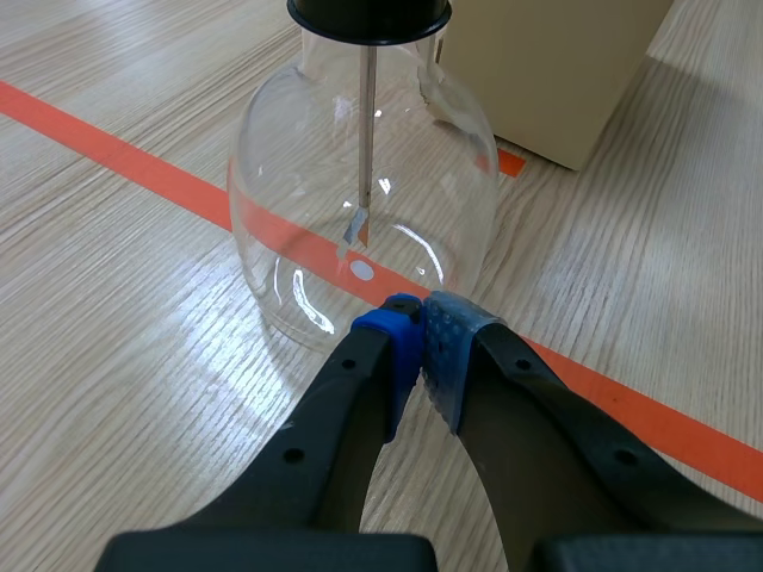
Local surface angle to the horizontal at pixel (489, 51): 88°
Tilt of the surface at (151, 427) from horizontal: 0°
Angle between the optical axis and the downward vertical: 37°
